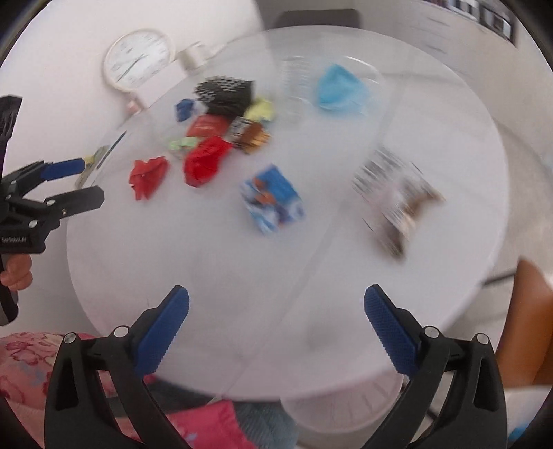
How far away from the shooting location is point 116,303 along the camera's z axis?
23.9cm

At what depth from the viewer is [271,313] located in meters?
0.194

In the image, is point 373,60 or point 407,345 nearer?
point 407,345

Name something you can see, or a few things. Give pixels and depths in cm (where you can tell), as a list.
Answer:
- blue mask [340,88]: 26.4 cm
- round white table [214,262]: 23.2 cm
- round wall clock [138,58]
- grey printed bag [397,197]: 17.2 cm
- crumpled red paper [149,176]: 30.9 cm
- red wrapper [204,160]: 26.5 cm

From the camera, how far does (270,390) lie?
16.0cm

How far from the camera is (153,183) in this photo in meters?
0.310

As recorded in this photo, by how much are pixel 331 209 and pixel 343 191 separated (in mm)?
27

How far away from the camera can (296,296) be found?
0.196m

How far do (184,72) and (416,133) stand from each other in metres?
0.741

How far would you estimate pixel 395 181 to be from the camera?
172 millimetres

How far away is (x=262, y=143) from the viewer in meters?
0.290

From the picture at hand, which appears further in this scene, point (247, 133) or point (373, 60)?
point (373, 60)

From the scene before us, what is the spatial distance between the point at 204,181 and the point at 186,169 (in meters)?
0.033

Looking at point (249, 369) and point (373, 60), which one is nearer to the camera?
point (249, 369)

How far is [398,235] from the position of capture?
0.176 m

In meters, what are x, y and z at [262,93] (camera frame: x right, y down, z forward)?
(-0.027, -0.273, 0.369)

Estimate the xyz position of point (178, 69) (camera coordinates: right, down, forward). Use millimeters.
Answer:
(-335, -549, 527)

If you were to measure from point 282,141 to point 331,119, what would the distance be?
0.088m
